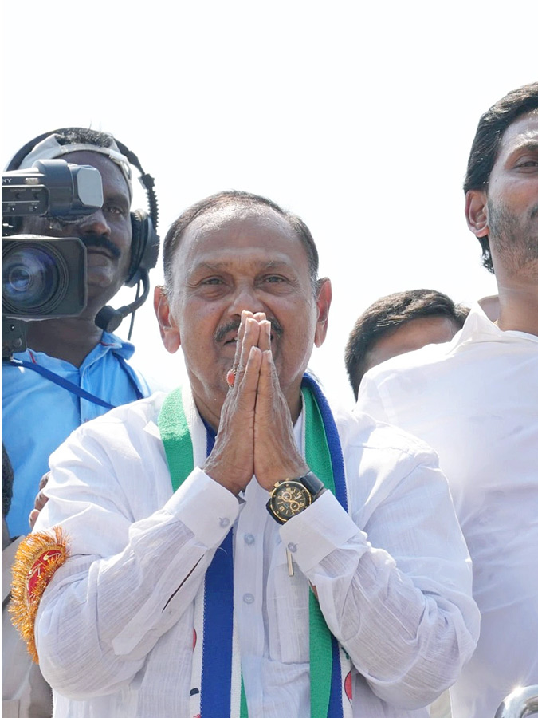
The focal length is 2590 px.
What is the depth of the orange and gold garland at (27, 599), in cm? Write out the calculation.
Opposite edges: (60, 528), (27, 648)
Real size ≈ 28.1 cm
Size in the image = √((60 - 27)² + (648 - 528)²) = 124 px
Depth = focal length × real size / size in the image = 2590 × 28.1 / 124 = 586.9 cm
